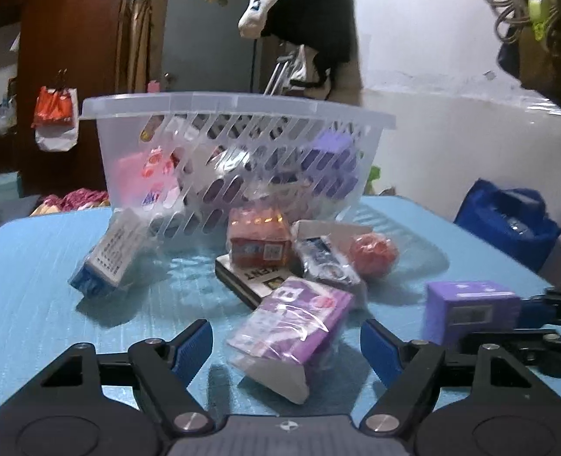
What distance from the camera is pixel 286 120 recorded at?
0.242 m

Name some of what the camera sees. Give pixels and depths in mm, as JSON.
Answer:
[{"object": "wrapped purple packet", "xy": [295, 330], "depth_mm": 131}, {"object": "white basket", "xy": [238, 152], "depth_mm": 242}]

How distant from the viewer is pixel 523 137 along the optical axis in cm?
58.9

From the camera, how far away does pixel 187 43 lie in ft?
6.986

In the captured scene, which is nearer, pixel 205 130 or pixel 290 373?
pixel 290 373

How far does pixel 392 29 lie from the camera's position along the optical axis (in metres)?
0.956

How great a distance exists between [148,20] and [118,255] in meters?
2.657

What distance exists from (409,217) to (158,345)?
0.384 meters

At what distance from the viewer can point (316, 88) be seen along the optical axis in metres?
1.326

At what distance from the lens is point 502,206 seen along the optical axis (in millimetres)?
640

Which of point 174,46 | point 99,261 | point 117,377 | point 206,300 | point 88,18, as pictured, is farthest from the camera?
point 174,46

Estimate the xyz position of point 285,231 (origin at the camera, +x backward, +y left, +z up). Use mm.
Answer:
(-222, -3, -3)

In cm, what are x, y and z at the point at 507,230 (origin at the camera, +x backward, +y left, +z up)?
(-54.6, -46.5, 0.4)

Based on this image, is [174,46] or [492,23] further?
[174,46]

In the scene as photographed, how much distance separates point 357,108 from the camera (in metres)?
0.253

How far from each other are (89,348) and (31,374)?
97 millimetres

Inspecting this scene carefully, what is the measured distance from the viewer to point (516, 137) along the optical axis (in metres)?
0.606

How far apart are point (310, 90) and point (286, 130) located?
1231 mm
